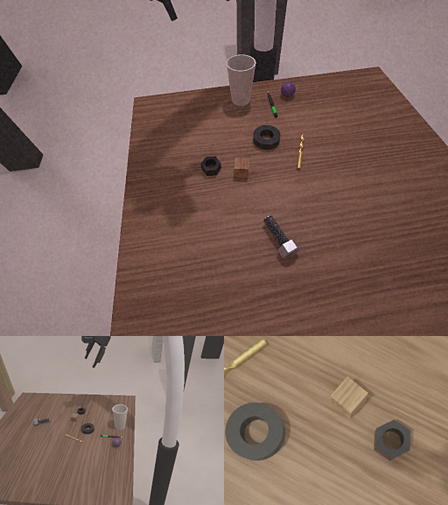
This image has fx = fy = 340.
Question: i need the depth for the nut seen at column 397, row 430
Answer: Close to 0.385 meters.

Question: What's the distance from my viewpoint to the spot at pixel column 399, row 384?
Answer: 0.412 meters or so.

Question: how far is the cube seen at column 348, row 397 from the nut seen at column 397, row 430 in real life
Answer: Estimated: 0.067 meters.

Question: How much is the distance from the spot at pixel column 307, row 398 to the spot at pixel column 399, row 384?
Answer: Just about 0.111 meters.

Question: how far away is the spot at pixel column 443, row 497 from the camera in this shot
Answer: That's 0.383 meters.

